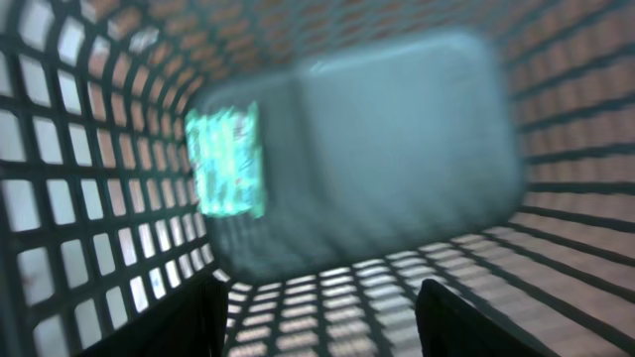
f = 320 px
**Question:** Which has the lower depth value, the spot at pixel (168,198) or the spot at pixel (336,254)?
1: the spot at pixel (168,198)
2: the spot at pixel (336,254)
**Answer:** 1

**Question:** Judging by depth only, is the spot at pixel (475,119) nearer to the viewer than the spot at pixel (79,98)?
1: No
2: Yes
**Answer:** 1

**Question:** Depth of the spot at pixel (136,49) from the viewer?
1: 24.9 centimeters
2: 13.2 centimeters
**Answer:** 1

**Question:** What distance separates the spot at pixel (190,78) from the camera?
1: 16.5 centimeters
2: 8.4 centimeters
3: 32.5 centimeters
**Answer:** 3

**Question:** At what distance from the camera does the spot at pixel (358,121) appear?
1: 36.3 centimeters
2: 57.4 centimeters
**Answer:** 1

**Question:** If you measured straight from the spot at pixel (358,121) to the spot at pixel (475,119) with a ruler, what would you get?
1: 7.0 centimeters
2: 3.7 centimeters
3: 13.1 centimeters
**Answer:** 3

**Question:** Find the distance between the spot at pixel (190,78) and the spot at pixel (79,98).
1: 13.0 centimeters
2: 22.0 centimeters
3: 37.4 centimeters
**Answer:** 1

